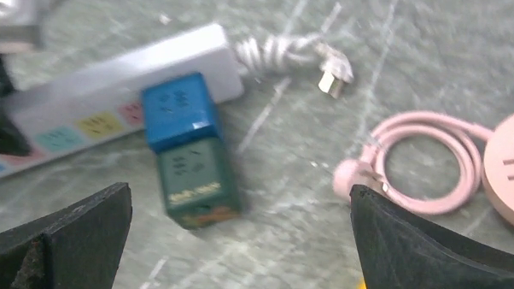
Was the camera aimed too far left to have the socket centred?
no

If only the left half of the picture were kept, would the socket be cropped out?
no

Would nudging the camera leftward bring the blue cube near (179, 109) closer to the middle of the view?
yes

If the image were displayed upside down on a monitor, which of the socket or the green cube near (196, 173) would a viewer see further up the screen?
the green cube

